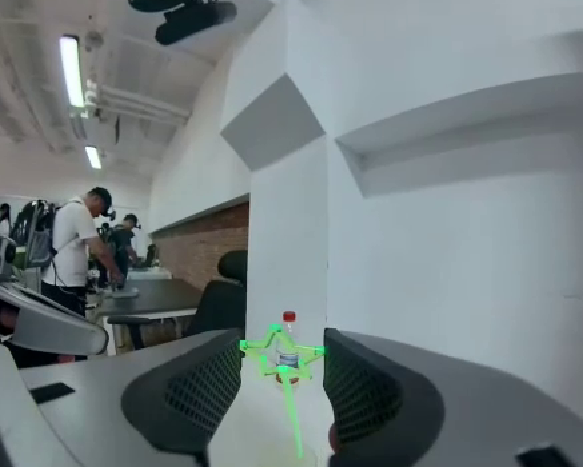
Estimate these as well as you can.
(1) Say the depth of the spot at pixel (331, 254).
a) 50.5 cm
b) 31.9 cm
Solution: a) 50.5 cm
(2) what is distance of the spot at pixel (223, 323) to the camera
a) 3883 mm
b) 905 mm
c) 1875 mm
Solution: b) 905 mm
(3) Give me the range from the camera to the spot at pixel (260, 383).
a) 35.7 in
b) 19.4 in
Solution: b) 19.4 in
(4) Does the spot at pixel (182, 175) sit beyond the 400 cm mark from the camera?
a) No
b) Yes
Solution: a) No
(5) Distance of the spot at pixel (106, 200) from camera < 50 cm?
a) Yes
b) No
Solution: b) No
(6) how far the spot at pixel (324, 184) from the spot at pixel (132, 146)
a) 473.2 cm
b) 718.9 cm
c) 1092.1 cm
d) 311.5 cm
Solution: a) 473.2 cm
